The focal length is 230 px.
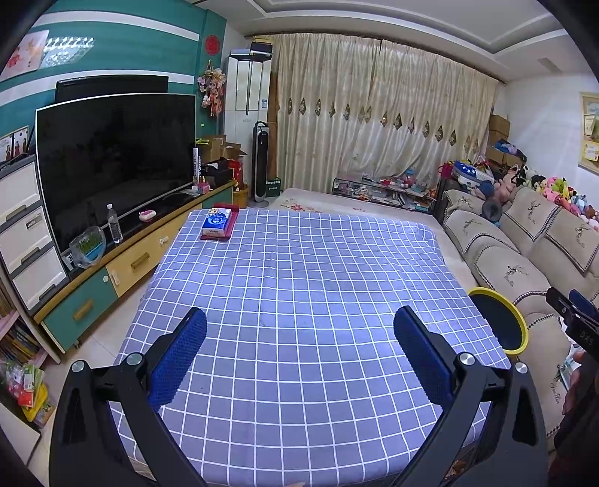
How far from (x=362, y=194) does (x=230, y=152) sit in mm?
1561

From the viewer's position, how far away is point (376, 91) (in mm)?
2220

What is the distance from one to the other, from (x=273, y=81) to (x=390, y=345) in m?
3.097

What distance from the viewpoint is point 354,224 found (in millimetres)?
578

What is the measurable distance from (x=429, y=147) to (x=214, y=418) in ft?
10.389

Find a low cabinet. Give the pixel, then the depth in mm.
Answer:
(122, 270), 1060 mm

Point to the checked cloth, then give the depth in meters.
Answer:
(299, 270), 0.420 meters

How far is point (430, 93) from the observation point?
78.81 inches

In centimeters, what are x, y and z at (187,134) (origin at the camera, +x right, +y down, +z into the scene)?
(-95.2, -97.4, 165.5)

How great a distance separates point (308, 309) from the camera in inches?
13.33

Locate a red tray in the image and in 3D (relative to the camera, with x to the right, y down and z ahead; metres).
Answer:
[231,224], at (-0.154, -0.053, 0.529)

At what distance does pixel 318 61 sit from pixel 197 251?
114.59 inches

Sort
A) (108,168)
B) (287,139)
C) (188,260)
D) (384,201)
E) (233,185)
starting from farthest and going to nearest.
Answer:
1. (287,139)
2. (384,201)
3. (233,185)
4. (108,168)
5. (188,260)

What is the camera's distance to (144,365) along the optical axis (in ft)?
0.194

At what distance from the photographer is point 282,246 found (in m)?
0.486

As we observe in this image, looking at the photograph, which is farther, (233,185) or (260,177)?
(260,177)

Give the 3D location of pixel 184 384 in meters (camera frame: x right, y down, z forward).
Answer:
(-0.130, 0.159, 0.208)

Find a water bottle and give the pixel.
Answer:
[114,224]

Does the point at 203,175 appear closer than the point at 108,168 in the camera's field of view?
No

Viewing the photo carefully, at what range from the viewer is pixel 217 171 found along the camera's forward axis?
78.34 inches

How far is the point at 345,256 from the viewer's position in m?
0.473

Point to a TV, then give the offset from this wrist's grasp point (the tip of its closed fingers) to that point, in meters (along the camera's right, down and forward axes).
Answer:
(112, 160), offset (-1.187, -0.589, 0.919)
